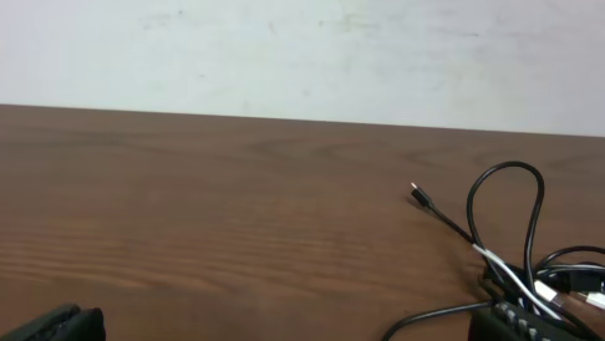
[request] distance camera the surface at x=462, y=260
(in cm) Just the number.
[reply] 36.8
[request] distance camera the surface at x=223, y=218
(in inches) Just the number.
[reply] 15.6
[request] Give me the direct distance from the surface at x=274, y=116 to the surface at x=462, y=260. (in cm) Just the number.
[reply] 35.4
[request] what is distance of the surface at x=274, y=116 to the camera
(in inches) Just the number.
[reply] 24.4
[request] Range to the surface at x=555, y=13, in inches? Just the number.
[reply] 21.9
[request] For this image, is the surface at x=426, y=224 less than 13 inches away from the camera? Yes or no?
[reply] No
